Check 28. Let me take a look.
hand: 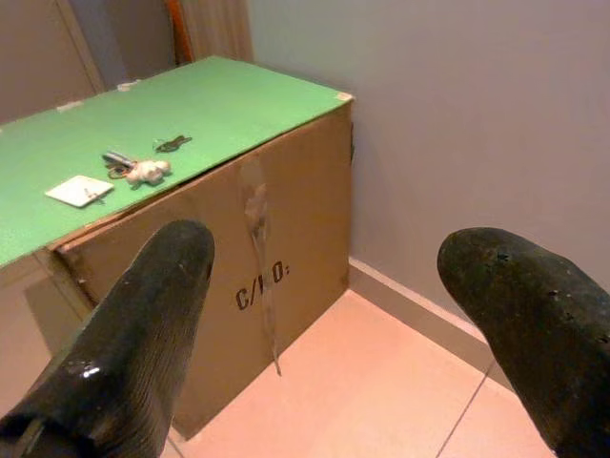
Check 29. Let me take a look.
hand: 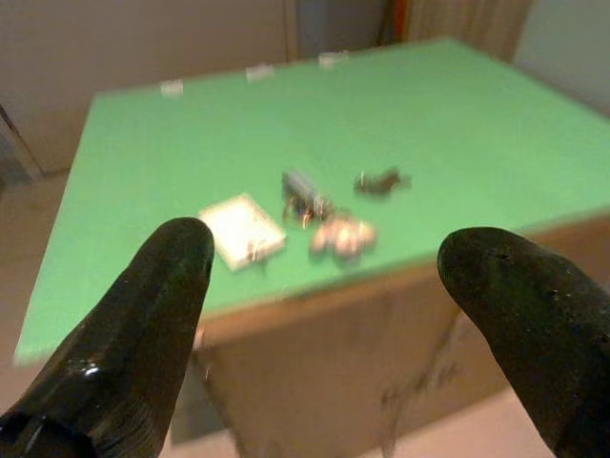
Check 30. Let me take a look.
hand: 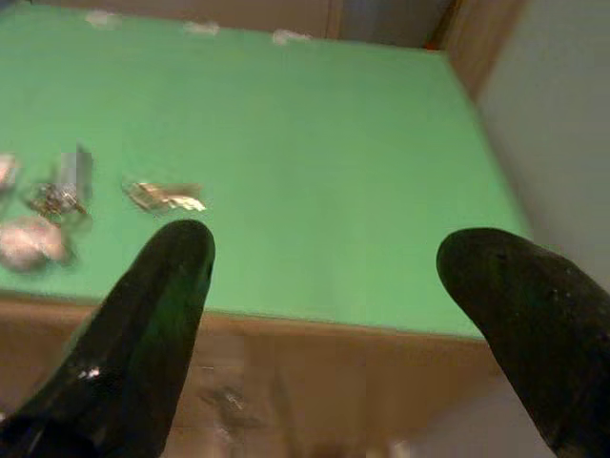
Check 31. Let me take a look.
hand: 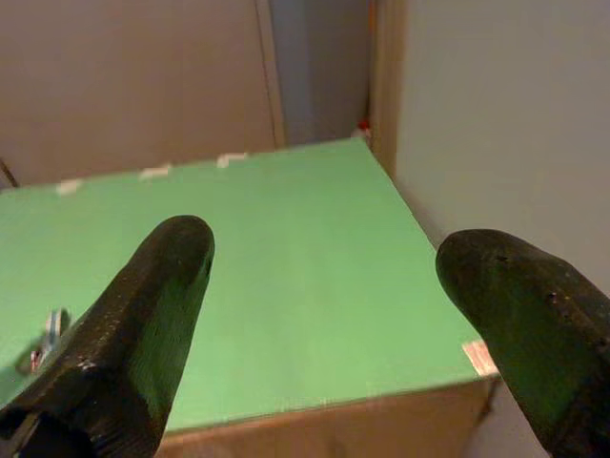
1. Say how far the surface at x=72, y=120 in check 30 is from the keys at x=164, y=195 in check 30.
14.2 centimetres
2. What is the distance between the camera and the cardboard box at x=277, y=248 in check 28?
67.2 centimetres
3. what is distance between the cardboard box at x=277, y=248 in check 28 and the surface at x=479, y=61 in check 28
41.2 centimetres
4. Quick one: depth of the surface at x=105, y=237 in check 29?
35.0 centimetres
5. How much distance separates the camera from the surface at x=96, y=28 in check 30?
52.4 centimetres
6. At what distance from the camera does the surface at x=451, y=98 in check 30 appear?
46.5 centimetres
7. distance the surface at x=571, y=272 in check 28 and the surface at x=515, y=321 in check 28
1.4 centimetres
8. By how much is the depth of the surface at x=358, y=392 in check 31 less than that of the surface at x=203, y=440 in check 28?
45.5 centimetres
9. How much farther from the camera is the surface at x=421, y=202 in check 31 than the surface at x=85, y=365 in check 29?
39.5 centimetres
